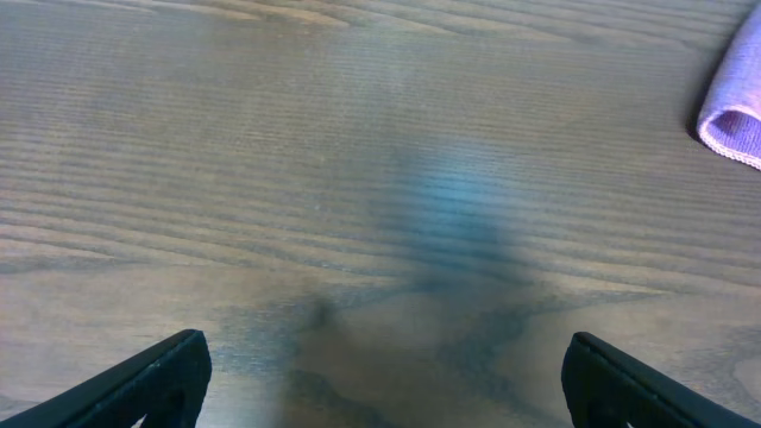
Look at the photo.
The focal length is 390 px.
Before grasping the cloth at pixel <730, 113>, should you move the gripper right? Yes.
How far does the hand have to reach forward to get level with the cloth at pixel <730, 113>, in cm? 17.2 cm ahead.
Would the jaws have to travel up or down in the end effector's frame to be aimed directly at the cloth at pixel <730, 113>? You'd move up.
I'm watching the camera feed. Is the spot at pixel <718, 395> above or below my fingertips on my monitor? In the shot, the spot at pixel <718, 395> is below the fingertips.
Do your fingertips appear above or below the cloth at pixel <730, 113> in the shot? In the shot, the fingertips are below the cloth at pixel <730, 113>.
